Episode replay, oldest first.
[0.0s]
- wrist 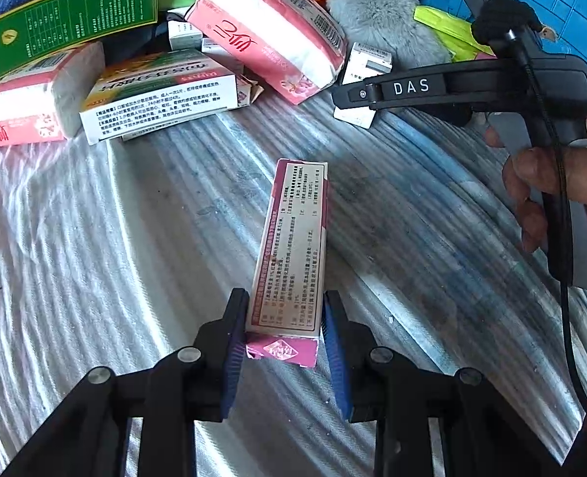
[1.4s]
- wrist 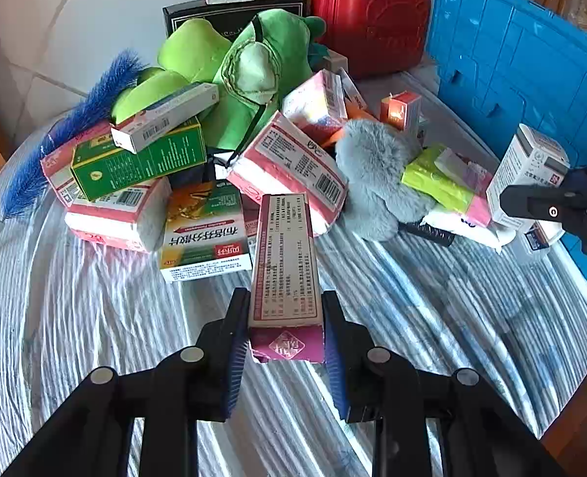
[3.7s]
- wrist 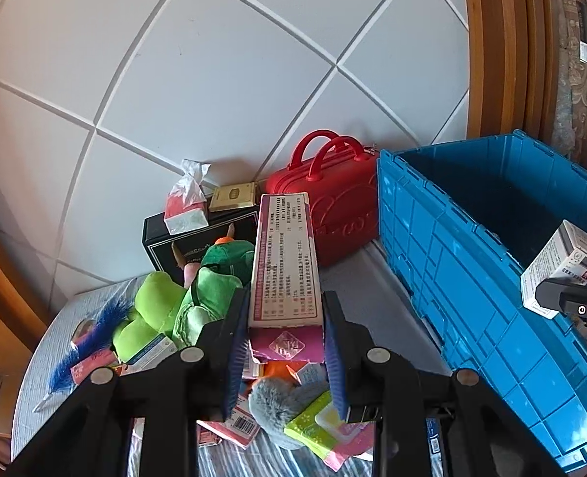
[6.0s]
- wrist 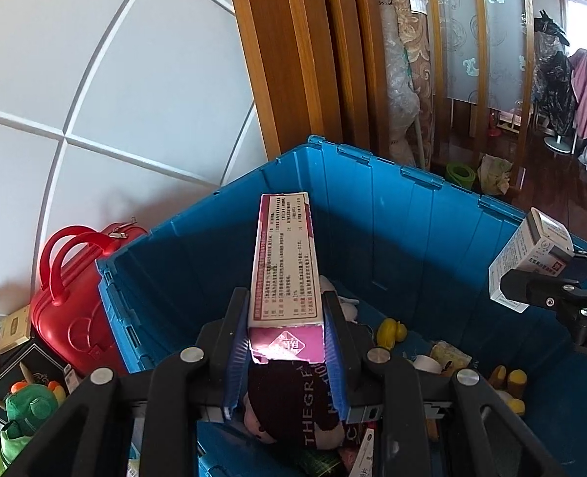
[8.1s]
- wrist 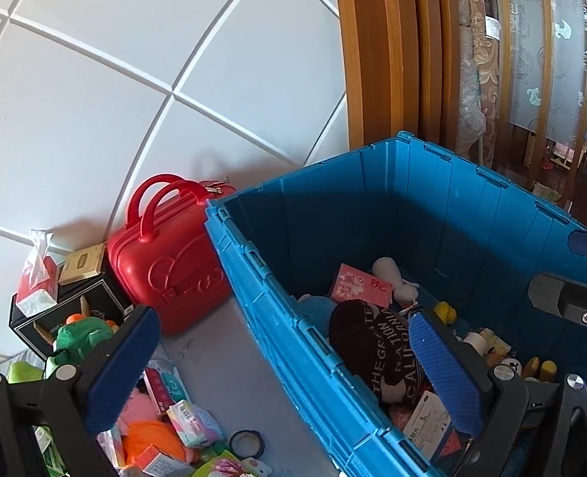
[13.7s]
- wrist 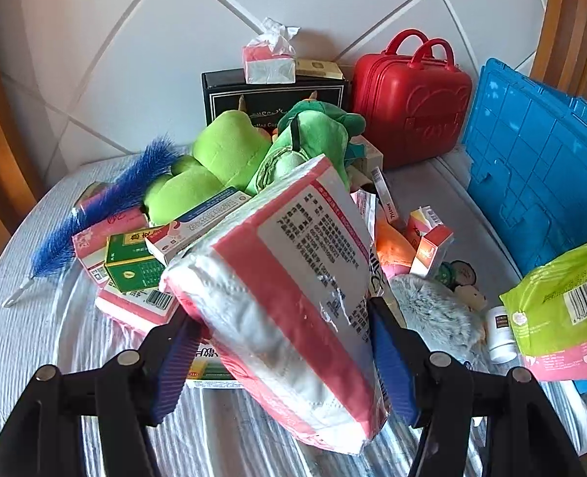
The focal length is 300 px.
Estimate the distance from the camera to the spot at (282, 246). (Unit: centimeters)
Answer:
Roughly 9.2 cm.
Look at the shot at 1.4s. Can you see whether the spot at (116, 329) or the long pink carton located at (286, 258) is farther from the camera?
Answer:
The spot at (116, 329), it's more distant.
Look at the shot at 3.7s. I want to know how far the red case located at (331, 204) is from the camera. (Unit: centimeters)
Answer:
It's roughly 62.4 cm from the lens.
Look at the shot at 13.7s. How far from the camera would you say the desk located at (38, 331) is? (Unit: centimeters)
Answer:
Maybe 32.3 cm.
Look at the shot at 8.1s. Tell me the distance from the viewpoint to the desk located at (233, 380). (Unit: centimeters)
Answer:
The desk located at (233, 380) sits about 50.8 cm away.
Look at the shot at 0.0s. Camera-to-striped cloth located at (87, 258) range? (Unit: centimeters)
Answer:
Estimated at 13.0 cm.
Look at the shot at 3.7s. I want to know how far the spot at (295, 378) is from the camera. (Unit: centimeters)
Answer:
It's roughly 40.4 cm from the lens.
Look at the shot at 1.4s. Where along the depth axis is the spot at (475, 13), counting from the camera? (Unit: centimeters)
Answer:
The camera is 32.7 cm from the spot at (475, 13).
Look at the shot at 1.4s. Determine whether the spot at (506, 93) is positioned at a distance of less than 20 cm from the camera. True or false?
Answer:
false
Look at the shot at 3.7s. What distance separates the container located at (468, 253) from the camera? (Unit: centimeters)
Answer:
31.6 cm or so.
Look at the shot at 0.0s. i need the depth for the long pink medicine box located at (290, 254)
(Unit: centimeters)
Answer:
The camera is 12.6 cm from the long pink medicine box located at (290, 254).
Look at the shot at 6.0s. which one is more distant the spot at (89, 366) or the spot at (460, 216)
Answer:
the spot at (89, 366)
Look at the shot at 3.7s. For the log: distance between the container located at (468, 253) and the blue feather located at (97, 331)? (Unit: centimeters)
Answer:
I'd say 64.5 cm.
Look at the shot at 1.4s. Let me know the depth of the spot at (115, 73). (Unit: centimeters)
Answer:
I'd say 31.2 cm.
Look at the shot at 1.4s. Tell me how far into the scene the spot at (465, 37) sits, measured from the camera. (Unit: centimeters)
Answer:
Around 37.5 cm.
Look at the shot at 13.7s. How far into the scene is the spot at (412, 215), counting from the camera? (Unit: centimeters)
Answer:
It's 42.9 cm away.
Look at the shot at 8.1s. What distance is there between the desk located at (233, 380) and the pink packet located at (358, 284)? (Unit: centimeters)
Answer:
Around 29.8 cm, point to point.
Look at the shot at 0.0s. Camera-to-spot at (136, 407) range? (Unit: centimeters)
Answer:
Depth: 6.2 cm.
